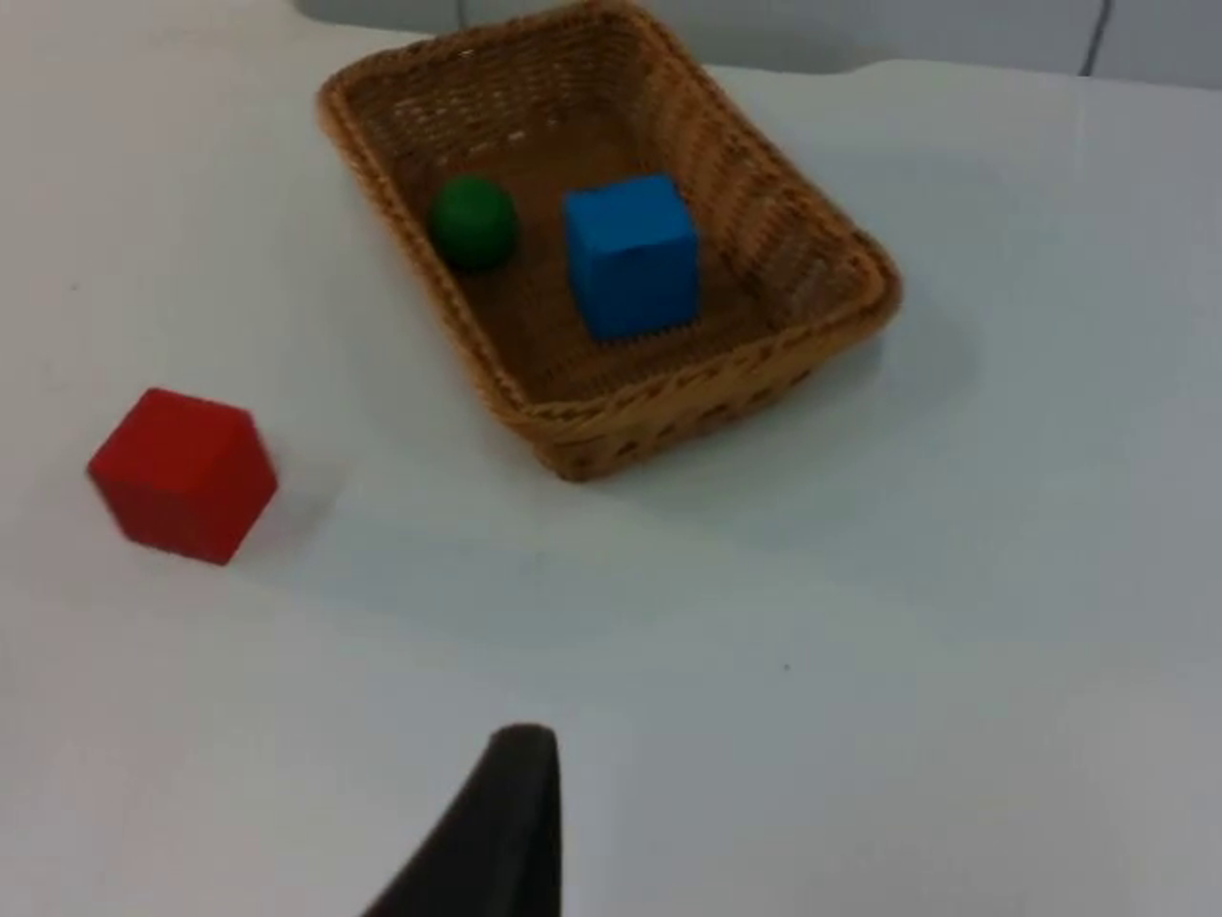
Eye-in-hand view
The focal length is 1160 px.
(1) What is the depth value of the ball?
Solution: 55.9 cm
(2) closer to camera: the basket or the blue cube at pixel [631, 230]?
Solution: the blue cube
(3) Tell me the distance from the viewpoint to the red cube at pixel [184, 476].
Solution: 45.9 cm
